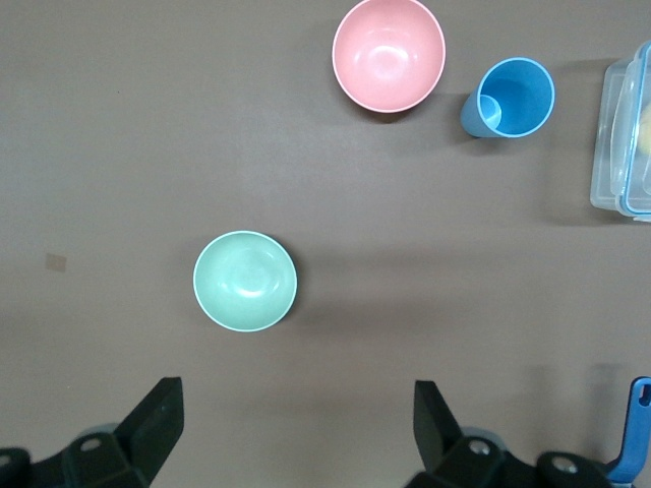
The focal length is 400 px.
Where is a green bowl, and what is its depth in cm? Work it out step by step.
Location: (245, 273)
Endpoints: (193, 281), (296, 281)
Apparent size = 296 - 193 = 103 px
True size ~ 13.4 cm
Depth = focal length * true size / apparent size = 400 * 13.4 / 103 = 52.0 cm
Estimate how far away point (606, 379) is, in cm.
56.9
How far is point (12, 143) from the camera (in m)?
0.543
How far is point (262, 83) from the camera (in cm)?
52.4
